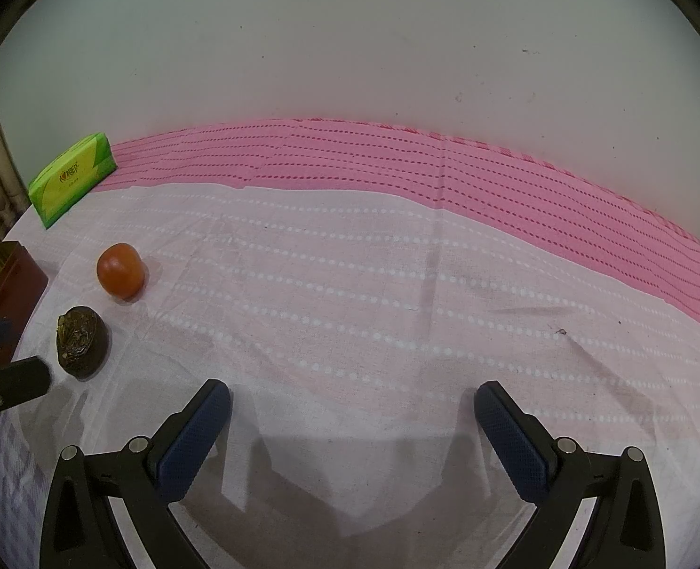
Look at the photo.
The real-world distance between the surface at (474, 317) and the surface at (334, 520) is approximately 10.9 cm.
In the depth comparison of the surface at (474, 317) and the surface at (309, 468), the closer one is the surface at (309, 468).
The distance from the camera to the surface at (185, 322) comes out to 13.2 cm.
